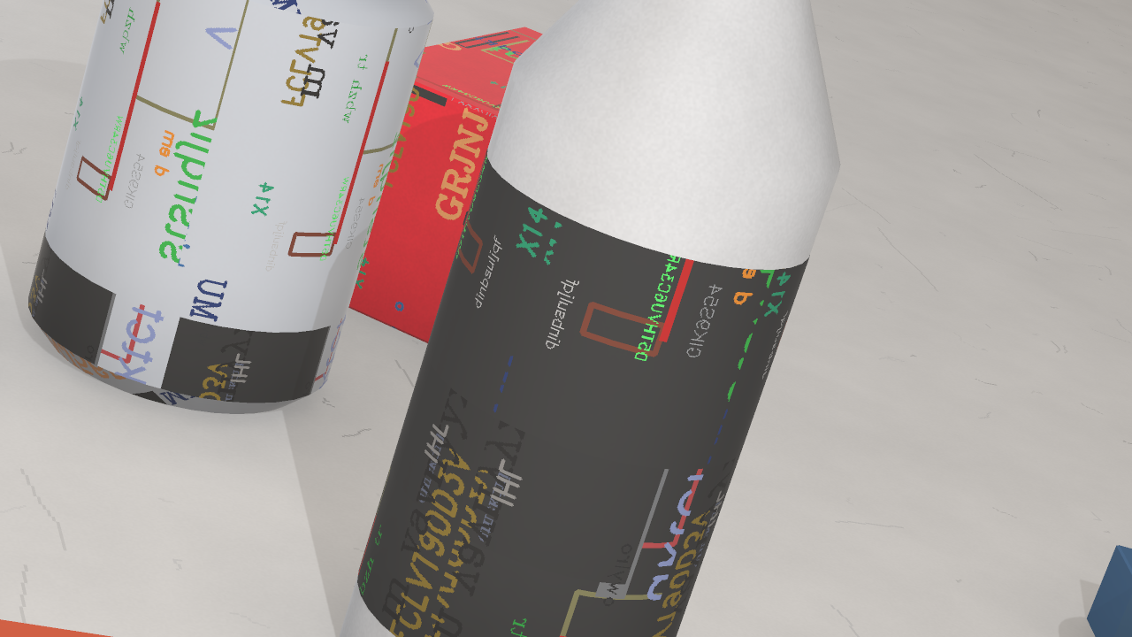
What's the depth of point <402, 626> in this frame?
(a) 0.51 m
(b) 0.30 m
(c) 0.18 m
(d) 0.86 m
(a)
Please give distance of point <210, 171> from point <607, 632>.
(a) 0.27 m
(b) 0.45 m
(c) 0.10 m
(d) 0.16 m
(d)
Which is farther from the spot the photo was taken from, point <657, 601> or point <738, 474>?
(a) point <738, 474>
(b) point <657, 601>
(a)
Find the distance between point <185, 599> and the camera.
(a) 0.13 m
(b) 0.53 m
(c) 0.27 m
(b)
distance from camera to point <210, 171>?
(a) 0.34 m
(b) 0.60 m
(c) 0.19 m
(b)
